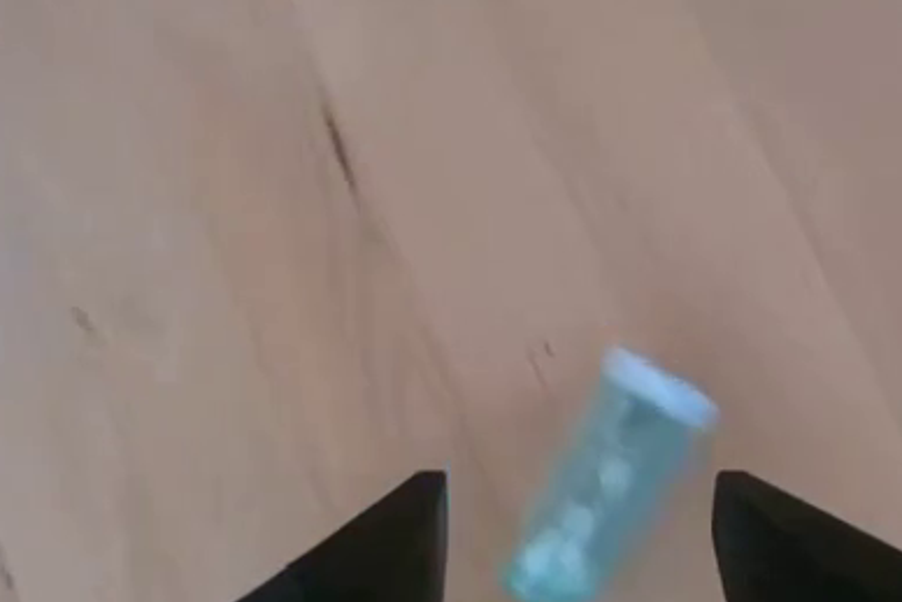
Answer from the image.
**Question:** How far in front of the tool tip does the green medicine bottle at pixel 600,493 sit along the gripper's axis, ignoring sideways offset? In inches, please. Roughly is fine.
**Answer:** 3 in

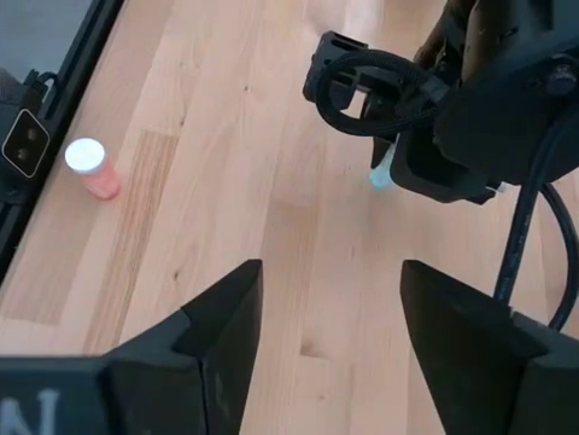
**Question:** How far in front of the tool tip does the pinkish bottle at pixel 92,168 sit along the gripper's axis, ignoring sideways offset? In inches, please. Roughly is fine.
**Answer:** 7 in

